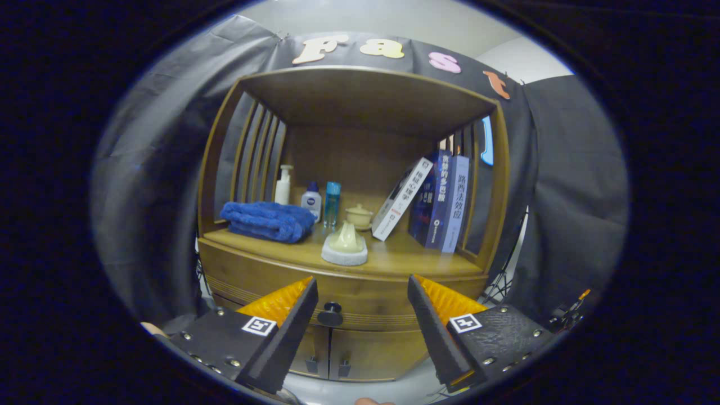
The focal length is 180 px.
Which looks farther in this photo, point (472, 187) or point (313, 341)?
point (472, 187)

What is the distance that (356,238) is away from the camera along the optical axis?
11.98 inches

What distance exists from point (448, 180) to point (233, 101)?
20.54 inches

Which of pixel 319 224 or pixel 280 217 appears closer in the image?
pixel 280 217

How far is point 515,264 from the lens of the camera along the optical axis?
76.9cm

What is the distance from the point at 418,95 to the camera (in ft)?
1.004

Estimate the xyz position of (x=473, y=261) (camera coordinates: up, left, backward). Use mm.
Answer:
(-118, -216, -309)

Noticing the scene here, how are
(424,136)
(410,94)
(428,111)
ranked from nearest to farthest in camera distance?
1. (410,94)
2. (428,111)
3. (424,136)

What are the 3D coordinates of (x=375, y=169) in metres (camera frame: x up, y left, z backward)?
(0.155, -0.034, -0.592)

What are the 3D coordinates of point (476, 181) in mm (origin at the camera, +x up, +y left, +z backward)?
(70, -242, -346)

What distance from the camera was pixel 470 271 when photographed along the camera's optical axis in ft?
0.900

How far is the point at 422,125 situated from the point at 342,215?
0.407 metres

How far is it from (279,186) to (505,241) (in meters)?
1.023

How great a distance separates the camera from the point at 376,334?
25.2 cm

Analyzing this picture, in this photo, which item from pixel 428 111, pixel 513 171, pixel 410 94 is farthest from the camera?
pixel 513 171

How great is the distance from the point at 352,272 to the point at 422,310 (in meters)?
0.170

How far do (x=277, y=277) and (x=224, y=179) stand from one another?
0.597 m

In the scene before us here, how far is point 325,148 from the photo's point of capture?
579mm

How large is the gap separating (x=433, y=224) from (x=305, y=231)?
0.282 meters

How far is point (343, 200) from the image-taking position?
59.9 cm

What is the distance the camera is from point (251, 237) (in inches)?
12.18

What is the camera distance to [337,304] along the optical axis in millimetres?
242

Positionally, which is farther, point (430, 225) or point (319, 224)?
point (319, 224)
